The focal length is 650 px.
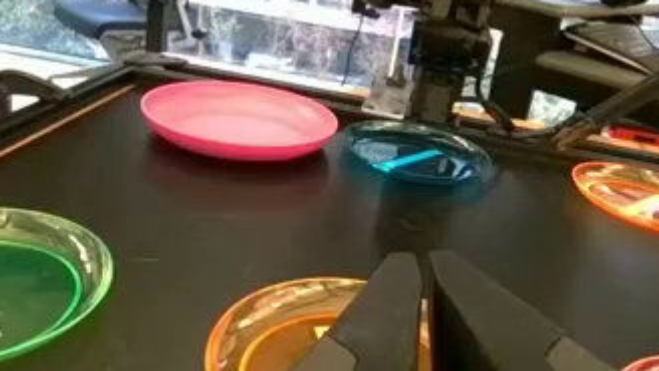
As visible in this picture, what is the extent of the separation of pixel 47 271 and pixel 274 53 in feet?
7.768

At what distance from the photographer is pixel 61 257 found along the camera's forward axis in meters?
0.417

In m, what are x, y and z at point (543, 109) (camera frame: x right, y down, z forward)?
(0.362, -0.129, 1.082)

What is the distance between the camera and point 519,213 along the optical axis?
0.595 meters

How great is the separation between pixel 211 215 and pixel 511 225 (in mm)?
256

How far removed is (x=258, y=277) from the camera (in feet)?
1.415

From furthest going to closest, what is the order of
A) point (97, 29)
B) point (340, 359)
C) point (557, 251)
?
point (97, 29) > point (557, 251) > point (340, 359)

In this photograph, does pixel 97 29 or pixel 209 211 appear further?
pixel 97 29

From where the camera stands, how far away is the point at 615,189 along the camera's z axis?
0.658 meters

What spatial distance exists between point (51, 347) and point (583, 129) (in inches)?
23.55

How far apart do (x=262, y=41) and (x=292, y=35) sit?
0.418 ft

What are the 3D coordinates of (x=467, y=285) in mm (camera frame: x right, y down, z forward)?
(19, 14, 90)

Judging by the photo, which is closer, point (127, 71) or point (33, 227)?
point (33, 227)

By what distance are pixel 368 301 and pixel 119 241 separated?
393 millimetres

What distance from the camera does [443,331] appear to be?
89 millimetres

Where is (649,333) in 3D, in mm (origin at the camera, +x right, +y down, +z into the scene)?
(220, 102, 439)

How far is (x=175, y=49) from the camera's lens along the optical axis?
7.604 feet

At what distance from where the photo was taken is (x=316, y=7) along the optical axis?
261.3 centimetres

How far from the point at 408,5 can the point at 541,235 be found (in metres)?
0.237

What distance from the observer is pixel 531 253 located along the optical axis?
521mm

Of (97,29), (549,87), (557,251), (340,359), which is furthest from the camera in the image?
(97,29)

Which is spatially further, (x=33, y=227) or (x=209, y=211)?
(x=209, y=211)

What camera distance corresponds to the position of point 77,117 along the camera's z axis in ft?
2.105
